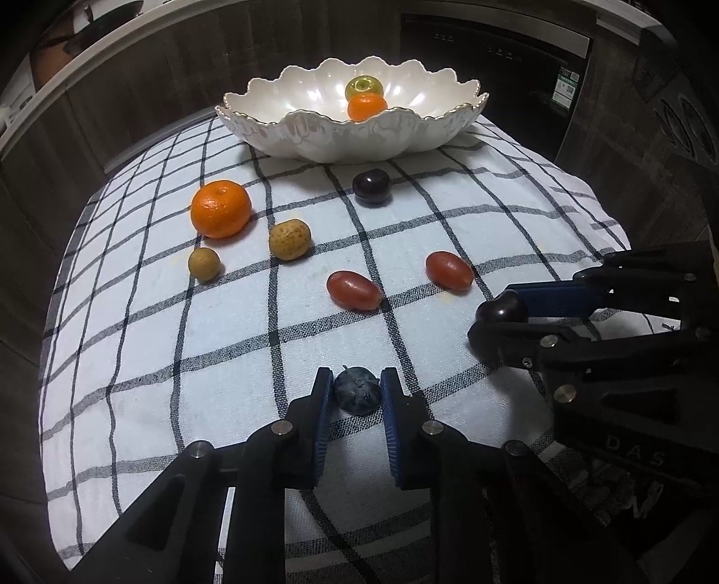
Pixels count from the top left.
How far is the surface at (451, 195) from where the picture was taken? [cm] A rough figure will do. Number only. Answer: 20
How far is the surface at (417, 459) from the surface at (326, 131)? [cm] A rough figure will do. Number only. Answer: 19
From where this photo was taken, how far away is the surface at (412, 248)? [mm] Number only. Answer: 172
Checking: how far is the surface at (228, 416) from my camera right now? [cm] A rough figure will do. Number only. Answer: 12
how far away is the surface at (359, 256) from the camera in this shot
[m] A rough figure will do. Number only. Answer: 0.17
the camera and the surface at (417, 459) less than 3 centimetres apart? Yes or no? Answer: no
